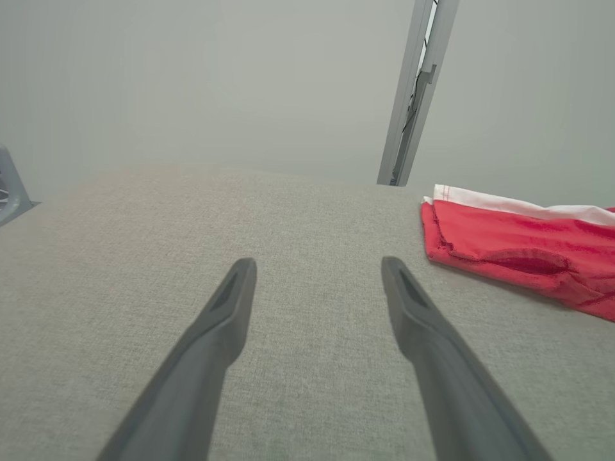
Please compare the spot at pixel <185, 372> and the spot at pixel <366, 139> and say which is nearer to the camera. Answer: When the spot at pixel <185, 372> and the spot at pixel <366, 139> are compared by distance to the camera, the closer is the spot at pixel <185, 372>.
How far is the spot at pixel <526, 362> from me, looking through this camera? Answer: The picture puts the spot at pixel <526, 362> at a depth of 19.7 cm.
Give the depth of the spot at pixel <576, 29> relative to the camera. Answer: From the viewpoint of this photo, the spot at pixel <576, 29> is 49.9 cm away.
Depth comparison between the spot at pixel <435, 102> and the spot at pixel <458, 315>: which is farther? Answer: Looking at the spot at pixel <435, 102> and the spot at pixel <458, 315>, the one further back is the spot at pixel <435, 102>.
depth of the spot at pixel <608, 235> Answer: From the viewpoint of this photo, the spot at pixel <608, 235> is 29.3 cm away.
